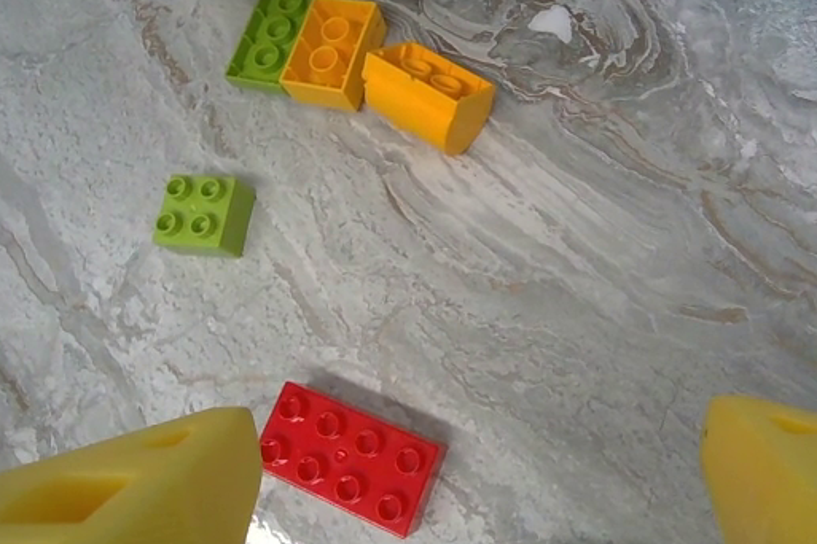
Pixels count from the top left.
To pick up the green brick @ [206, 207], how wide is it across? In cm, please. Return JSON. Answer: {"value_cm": 3.6}
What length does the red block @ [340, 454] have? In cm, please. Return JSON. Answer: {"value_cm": 6.4}
